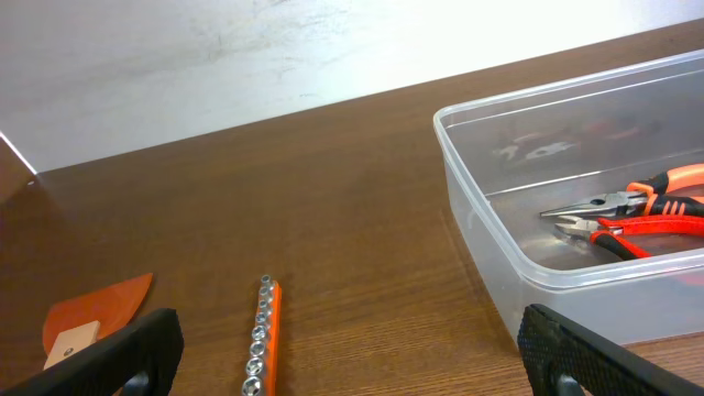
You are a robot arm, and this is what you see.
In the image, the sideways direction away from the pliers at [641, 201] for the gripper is left.
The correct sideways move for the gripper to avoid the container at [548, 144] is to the left.
